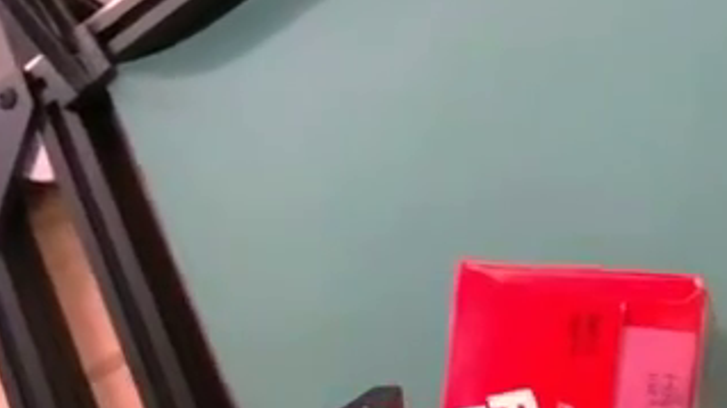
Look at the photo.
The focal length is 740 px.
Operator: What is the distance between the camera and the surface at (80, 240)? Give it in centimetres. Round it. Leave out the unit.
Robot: 31
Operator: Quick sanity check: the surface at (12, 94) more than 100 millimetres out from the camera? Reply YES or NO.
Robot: YES
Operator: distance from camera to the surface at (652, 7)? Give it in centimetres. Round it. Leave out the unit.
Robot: 24
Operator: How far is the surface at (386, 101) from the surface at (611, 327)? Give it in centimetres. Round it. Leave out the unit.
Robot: 18
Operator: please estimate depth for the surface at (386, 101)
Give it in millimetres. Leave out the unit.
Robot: 279
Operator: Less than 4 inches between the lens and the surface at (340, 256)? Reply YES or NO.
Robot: NO
